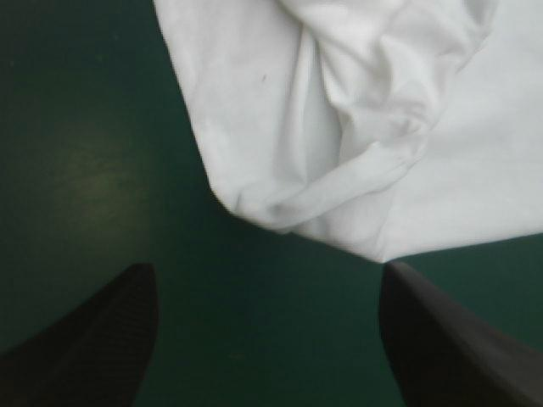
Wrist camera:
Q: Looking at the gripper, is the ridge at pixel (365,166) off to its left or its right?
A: Right.
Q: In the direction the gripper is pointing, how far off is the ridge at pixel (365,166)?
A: 3.9 in.
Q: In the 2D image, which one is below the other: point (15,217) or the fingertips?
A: The fingertips.
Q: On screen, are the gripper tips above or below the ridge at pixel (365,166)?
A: Below.
